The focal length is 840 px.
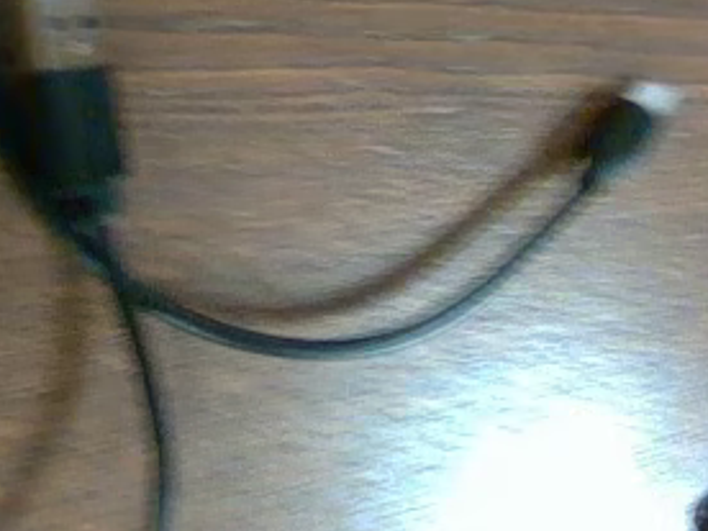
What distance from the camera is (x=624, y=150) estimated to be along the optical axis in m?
0.165

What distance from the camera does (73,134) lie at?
0.378 ft

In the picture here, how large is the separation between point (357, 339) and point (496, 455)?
0.042 meters

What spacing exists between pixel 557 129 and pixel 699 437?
3.35 inches

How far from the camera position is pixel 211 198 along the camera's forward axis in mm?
133

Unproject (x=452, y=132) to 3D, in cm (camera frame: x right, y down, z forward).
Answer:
(1.8, -2.4, 15.1)

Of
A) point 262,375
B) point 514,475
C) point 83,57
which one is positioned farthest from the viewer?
point 514,475

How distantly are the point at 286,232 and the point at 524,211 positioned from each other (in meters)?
0.050

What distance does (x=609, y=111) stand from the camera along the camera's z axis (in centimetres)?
16.7

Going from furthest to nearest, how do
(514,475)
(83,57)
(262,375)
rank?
(514,475)
(262,375)
(83,57)

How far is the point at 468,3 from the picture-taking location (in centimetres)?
14.8

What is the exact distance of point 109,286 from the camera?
0.414ft

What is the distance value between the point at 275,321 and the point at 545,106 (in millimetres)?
66

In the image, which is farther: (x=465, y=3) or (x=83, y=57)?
(x=465, y=3)

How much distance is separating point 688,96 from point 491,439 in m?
0.083

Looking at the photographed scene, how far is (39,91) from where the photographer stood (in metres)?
0.114

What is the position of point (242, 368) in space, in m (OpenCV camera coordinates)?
(-0.019, 0.017, 0.141)

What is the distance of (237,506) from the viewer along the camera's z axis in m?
0.145

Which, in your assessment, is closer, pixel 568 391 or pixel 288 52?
pixel 288 52

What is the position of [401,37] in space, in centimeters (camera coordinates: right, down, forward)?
(0.8, -4.0, 14.3)

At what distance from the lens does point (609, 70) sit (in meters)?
0.166

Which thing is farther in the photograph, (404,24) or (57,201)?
(404,24)
